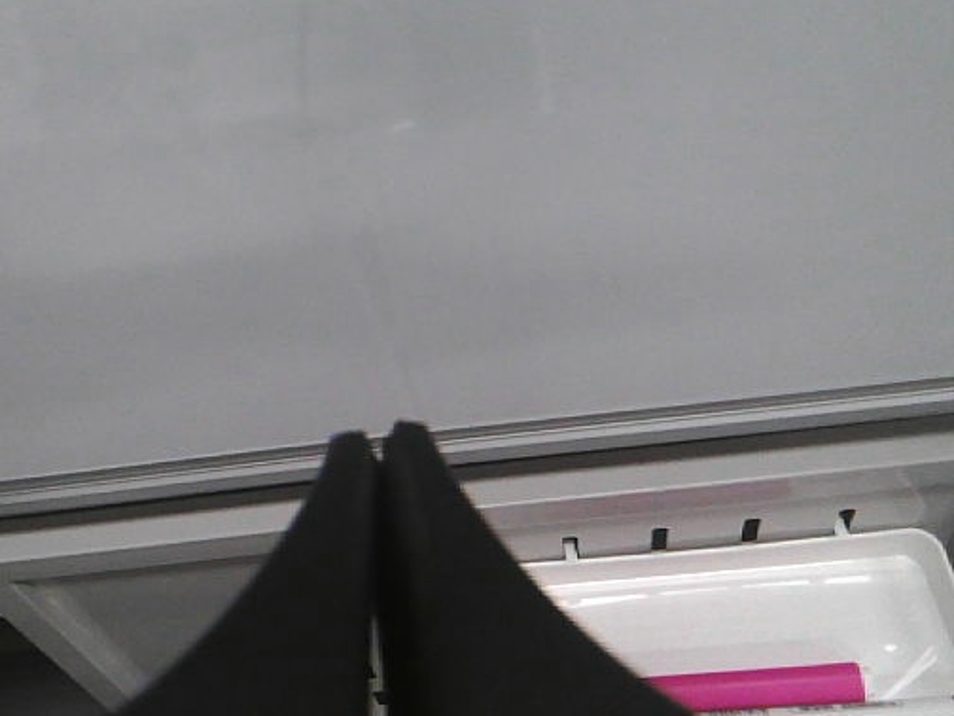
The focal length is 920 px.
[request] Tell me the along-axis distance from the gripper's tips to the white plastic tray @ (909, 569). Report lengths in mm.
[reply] 236
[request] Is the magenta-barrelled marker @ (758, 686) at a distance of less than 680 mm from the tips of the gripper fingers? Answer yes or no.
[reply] yes
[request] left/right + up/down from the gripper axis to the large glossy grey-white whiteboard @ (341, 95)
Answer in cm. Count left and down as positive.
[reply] (+1.0, -2.1)
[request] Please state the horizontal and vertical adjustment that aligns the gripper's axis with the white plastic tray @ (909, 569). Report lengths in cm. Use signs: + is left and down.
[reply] (-23.5, +20.9)
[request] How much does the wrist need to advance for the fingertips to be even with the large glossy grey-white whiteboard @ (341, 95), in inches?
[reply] 6.0
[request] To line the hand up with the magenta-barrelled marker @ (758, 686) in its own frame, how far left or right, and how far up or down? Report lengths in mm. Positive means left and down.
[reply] (-157, +238)
